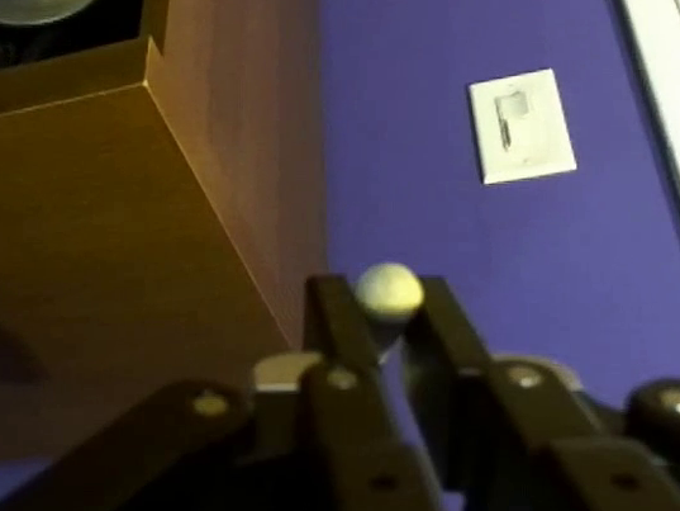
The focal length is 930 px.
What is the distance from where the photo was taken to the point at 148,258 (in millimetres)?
537

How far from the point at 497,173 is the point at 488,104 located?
0.265 feet

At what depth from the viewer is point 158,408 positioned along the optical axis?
0.389ft

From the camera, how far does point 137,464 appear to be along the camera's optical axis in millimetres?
106

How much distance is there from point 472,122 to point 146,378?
0.412 metres

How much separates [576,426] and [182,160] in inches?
14.70

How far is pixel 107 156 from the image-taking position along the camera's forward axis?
1.522 feet

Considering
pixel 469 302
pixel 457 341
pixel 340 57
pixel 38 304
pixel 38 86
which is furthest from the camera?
pixel 340 57

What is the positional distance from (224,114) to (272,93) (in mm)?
152

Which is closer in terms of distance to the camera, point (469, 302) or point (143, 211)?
point (143, 211)

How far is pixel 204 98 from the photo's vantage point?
20.62 inches

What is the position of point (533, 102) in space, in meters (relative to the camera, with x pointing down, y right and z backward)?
(-0.142, 0.175, -0.888)

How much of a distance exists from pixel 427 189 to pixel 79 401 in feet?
1.213

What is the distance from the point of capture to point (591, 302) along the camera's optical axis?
0.773 m

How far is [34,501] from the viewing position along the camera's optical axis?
0.326 ft

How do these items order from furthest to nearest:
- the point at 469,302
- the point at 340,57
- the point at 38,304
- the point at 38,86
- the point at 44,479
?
the point at 340,57 > the point at 469,302 > the point at 38,304 > the point at 38,86 > the point at 44,479

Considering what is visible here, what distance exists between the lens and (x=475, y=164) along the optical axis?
0.865 m

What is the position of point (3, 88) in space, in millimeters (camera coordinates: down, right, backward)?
(-84, -169, -446)

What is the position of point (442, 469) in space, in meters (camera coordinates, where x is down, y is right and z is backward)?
(0.032, 0.015, -0.144)

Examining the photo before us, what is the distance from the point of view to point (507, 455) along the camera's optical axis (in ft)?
0.398

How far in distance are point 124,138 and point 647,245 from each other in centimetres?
48.8

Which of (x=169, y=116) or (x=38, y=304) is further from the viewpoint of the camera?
(x=38, y=304)
